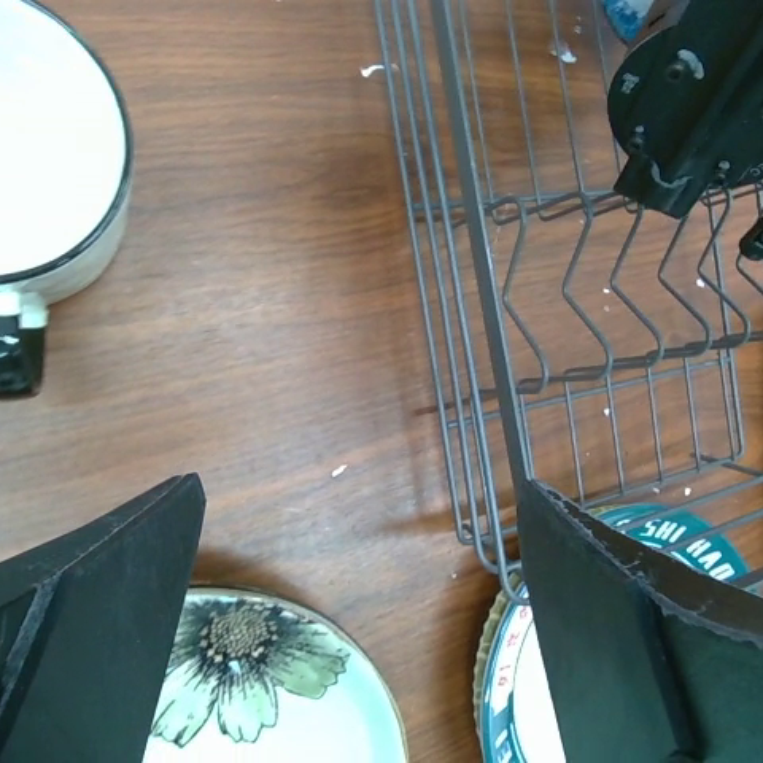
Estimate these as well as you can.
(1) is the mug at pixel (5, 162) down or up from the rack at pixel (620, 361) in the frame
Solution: up
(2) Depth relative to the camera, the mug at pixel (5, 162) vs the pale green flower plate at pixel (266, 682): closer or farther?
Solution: closer
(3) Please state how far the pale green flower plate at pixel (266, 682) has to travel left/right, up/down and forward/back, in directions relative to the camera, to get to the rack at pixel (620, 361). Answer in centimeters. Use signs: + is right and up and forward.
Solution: (19.6, 14.5, 11.3)
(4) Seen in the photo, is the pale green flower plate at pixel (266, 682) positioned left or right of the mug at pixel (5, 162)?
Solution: right
